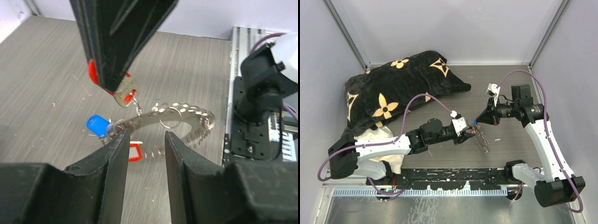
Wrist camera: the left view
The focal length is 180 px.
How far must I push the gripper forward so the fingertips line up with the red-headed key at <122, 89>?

Along the gripper's pointing direction, the red-headed key at <122, 89> lies ahead of the fingertips by 2.1cm.

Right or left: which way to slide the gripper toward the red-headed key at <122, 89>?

Measured against the claw, the red-headed key at <122, 89> lies left.

